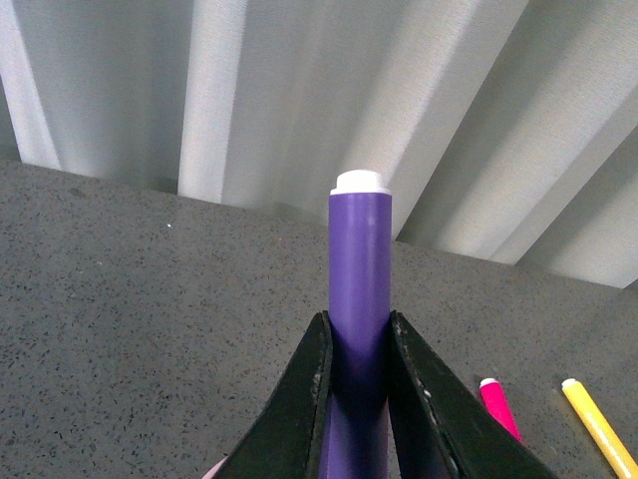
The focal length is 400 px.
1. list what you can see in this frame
A purple pen or marker with a white end between black gripper fingers, a pink one and a yellow one lying behind it, and a pale curtain-like backdrop.
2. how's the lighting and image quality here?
The lighting is soft and fairly even, and the image is mostly clear.
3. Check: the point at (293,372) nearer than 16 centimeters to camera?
Yes.
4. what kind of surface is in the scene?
Dark grey, speckled flat surface
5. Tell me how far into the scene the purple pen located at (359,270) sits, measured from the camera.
Approximately 8.9 centimeters.
